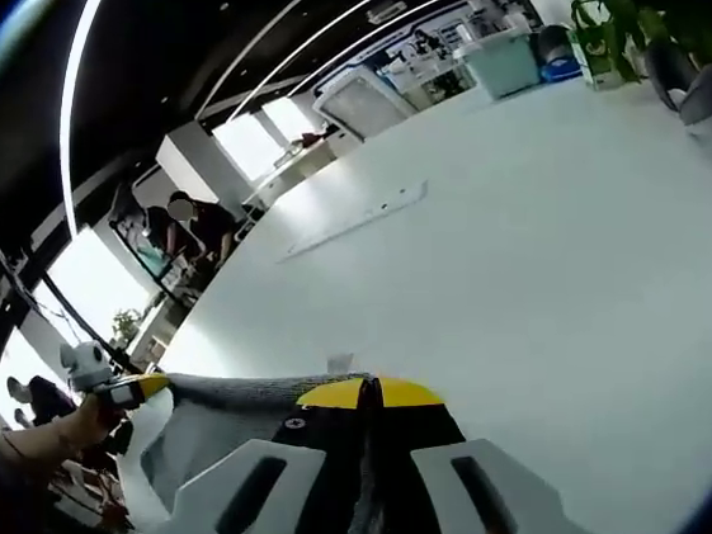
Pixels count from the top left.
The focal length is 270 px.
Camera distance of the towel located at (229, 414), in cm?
20.6
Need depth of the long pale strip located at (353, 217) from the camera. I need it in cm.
40.1
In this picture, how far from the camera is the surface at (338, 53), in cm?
474.9
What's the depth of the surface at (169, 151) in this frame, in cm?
315.4
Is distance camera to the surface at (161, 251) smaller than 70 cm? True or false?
false
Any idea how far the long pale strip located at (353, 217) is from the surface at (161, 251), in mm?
1785
